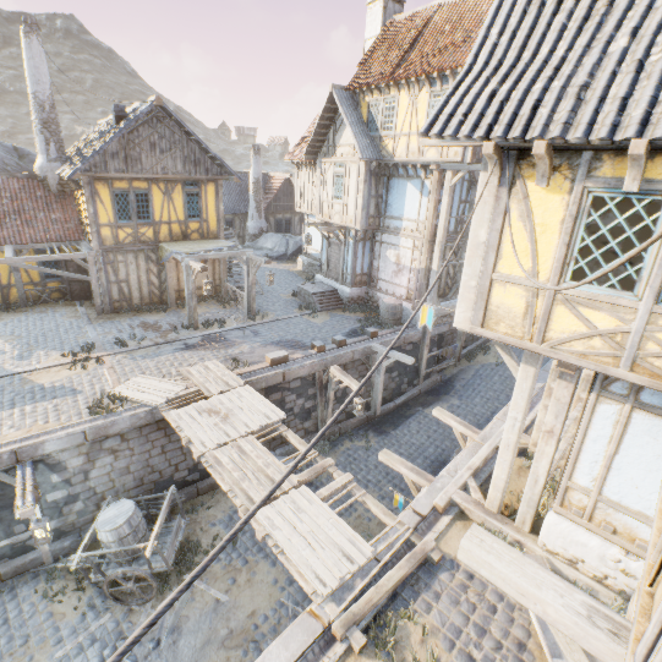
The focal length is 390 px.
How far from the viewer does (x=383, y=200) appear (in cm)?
1807

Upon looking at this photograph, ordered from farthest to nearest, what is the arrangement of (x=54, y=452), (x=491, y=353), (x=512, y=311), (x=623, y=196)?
(x=491, y=353) > (x=54, y=452) > (x=512, y=311) > (x=623, y=196)

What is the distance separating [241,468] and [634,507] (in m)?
7.09

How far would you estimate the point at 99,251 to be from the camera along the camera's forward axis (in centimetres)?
1618

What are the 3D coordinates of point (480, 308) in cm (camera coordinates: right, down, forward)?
(245, -38, 659)

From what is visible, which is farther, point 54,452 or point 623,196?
point 54,452

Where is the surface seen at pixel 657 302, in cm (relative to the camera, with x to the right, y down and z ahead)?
(407, -37, 510)

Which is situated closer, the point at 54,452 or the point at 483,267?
the point at 483,267

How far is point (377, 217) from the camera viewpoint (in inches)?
719

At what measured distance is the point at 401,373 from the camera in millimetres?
17591

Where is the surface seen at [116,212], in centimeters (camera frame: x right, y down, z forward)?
(-914, -508, 1605)

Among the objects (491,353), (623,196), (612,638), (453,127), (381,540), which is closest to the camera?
(612,638)

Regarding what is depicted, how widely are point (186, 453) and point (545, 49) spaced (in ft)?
41.2

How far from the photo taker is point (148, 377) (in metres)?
12.2

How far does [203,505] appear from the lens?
1206cm

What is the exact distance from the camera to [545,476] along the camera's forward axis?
7204mm

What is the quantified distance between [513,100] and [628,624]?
19.1 feet

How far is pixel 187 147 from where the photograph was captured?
54.6 feet

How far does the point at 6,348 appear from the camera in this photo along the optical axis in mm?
13708

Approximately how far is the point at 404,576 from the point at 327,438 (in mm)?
8490

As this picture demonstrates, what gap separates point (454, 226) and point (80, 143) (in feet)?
69.9

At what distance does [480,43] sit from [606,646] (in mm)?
7679

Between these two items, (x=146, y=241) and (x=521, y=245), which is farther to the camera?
(x=146, y=241)
